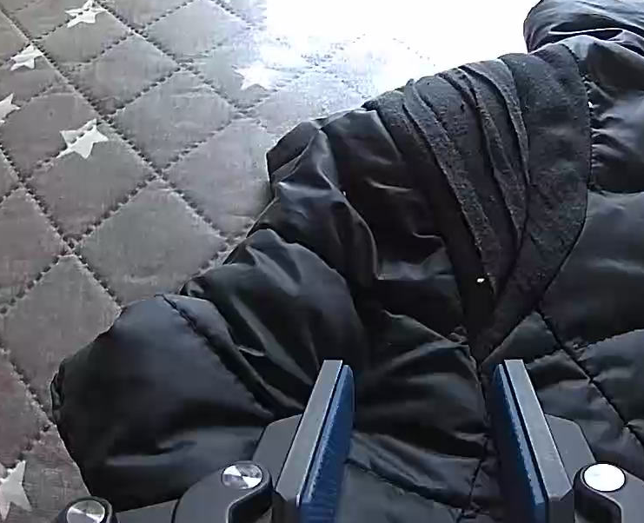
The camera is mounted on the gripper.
**Can you tell me which is farther away, the spot at pixel (209, 133) or the spot at pixel (74, 295)?**
The spot at pixel (209, 133).

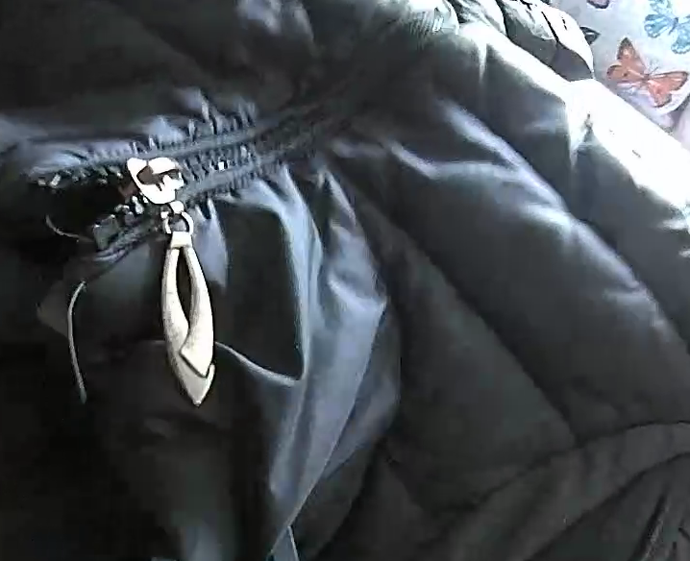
**Can you tell me which is farther away, the spot at pixel (668, 63) or the spot at pixel (469, 218)?**
The spot at pixel (668, 63).

